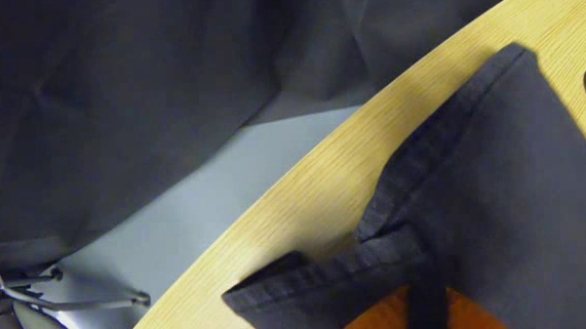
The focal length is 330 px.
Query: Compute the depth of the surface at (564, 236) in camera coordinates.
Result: The surface at (564, 236) sits about 15.6 cm away.
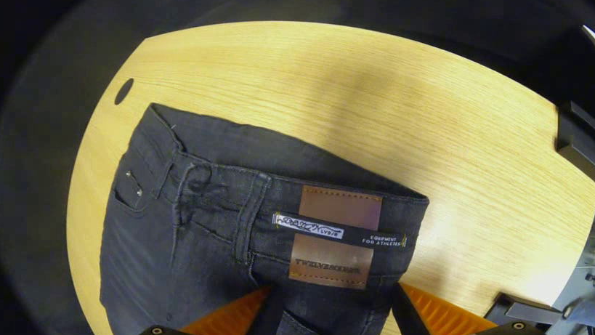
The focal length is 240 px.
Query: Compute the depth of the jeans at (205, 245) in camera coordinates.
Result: The jeans at (205, 245) sits about 17.2 cm away.
